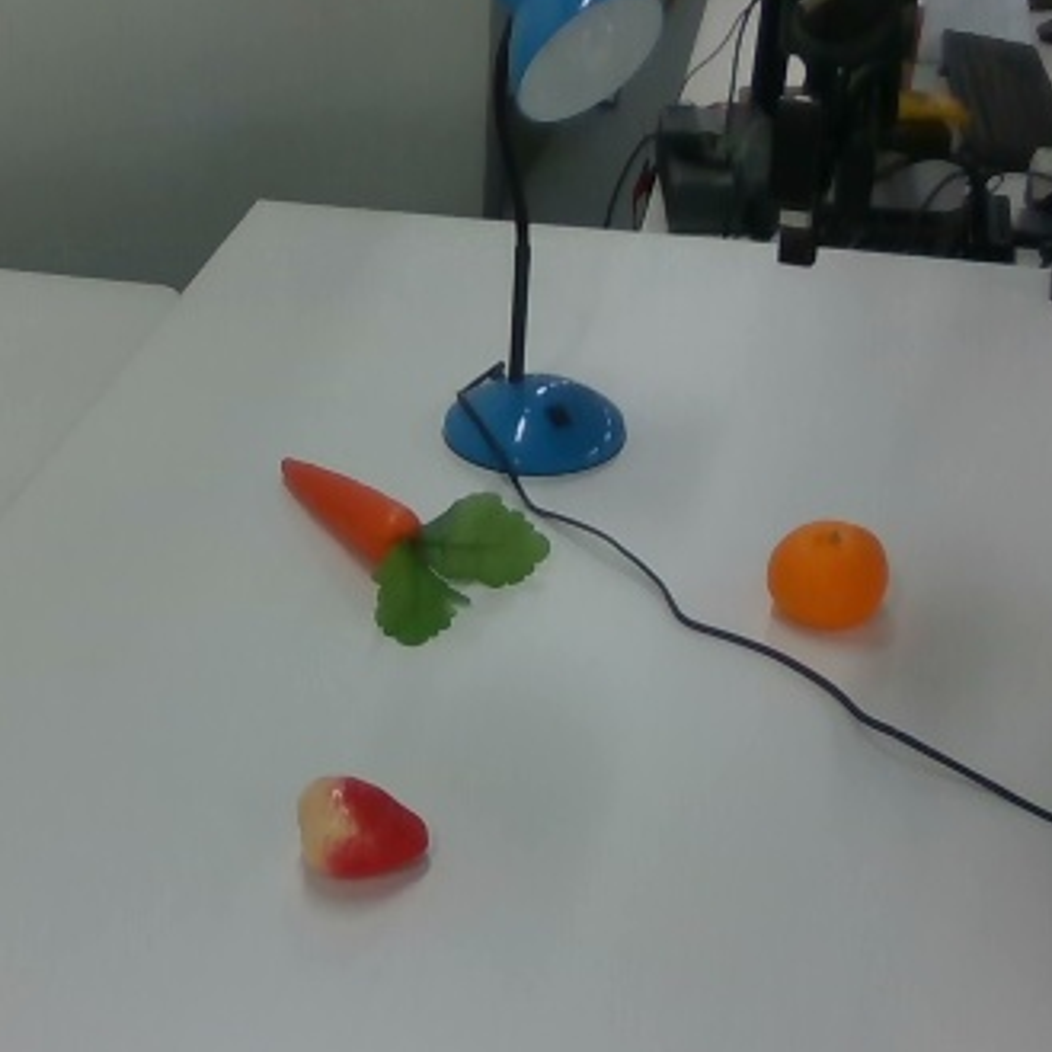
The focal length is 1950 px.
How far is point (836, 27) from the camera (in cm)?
106.9
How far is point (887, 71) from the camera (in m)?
1.160
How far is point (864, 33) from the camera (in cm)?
106.7
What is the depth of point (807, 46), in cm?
108.3
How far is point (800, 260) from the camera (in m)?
1.132
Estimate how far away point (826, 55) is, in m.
1.079
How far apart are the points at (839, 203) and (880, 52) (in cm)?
13.9
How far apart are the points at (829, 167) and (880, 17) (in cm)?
8.3
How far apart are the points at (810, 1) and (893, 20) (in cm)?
4.6
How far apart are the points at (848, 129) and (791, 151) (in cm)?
4.5
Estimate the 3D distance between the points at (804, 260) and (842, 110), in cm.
8.4
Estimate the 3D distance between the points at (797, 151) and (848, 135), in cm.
4.5
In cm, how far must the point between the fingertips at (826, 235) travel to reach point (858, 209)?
4.3
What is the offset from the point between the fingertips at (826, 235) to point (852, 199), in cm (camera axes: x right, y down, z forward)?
2.3, -2.8, 2.4
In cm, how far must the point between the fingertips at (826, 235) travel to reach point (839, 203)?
4.4
